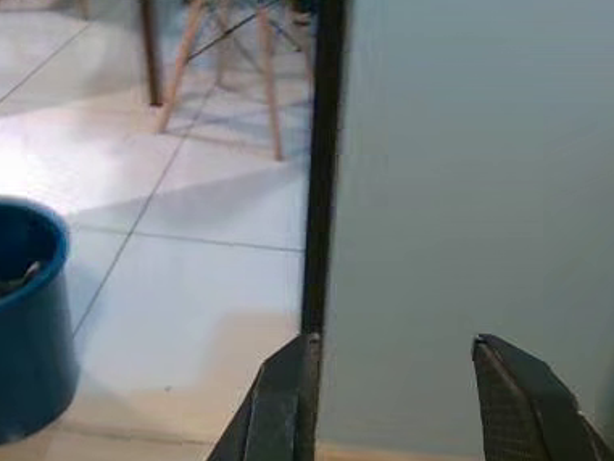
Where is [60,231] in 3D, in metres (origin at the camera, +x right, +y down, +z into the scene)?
(-0.349, 0.003, 0.953)

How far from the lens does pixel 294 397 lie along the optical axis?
0.280ft

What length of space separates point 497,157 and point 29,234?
0.709 meters

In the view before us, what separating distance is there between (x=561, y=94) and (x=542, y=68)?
3.1 centimetres

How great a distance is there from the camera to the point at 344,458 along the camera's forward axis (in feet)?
3.015

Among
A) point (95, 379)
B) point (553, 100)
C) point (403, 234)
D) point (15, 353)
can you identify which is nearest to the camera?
point (553, 100)

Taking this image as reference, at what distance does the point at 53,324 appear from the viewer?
0.941 m

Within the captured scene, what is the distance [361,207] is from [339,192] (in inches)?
1.15

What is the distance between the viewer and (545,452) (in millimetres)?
76

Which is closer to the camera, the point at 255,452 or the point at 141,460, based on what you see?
the point at 255,452

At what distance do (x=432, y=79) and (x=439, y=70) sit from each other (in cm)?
1.1

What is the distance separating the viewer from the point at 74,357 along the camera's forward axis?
41.40 inches

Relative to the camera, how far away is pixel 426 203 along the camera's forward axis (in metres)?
0.681

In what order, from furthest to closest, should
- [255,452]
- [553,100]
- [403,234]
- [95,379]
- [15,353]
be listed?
[95,379], [15,353], [403,234], [553,100], [255,452]

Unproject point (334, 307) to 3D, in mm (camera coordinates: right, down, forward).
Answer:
(33, 93, 785)

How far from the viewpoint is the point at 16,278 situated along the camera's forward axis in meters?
1.045

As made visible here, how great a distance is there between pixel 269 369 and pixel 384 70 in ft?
1.769

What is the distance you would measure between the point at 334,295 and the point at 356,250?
0.073 metres

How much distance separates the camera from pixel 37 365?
3.058 ft

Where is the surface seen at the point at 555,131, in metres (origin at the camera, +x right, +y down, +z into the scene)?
(0.231, -0.092, 0.610)

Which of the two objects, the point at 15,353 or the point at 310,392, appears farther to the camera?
the point at 15,353

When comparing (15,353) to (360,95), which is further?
(15,353)

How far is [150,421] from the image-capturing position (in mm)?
1018
